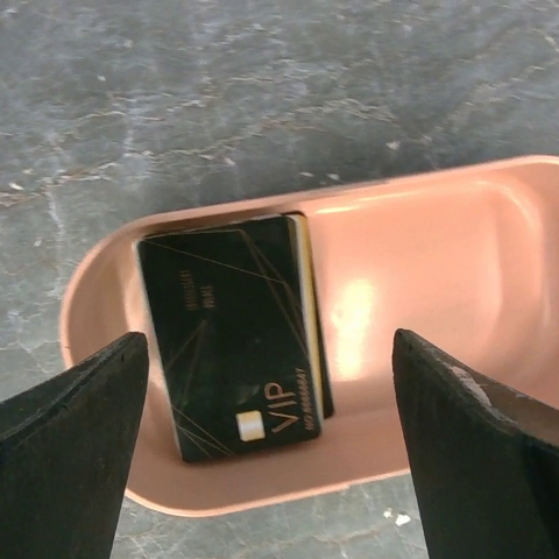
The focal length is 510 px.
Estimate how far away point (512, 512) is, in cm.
7.5
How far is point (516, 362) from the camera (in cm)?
21.5
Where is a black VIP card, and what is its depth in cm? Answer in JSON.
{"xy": [227, 274], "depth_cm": 17.8}
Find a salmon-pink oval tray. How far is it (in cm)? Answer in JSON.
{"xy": [478, 255], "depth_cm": 20.4}
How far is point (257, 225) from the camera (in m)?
0.176
